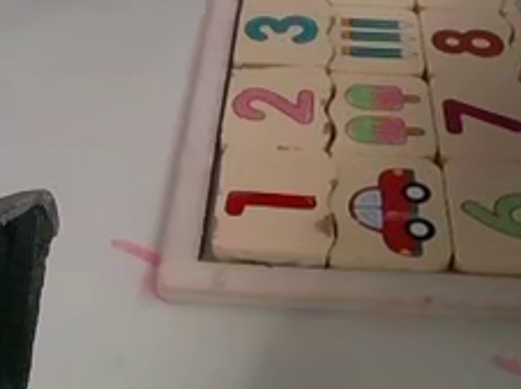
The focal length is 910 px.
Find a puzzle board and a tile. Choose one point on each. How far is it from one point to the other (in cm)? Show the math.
Puzzle board: pixel (425, 134), depth ≈ 23.6 cm
Tile: pixel (388, 203), depth ≈ 21.5 cm
Gap in the image plane ≈ 2.0 cm
Depth gap = 23.6 − 21.5 = 2.1 cm
Total distance = √(gap in the image plane² + depth gap²) = √(2.0² + 2.1²) = 2.9 cm
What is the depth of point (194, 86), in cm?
25.3
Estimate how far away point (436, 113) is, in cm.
24.4
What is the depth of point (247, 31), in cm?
27.3
